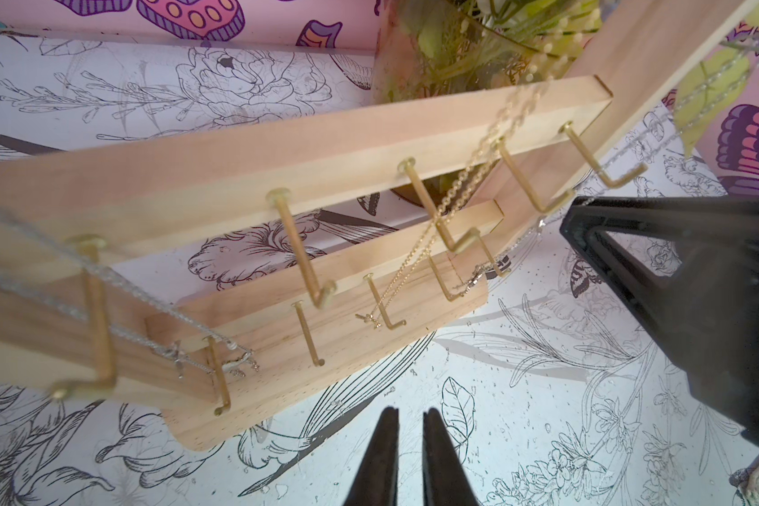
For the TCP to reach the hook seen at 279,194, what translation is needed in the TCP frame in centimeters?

3.6 left, 6.5 up, 1.6 forward

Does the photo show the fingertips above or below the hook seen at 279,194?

below

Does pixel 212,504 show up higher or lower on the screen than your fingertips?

lower

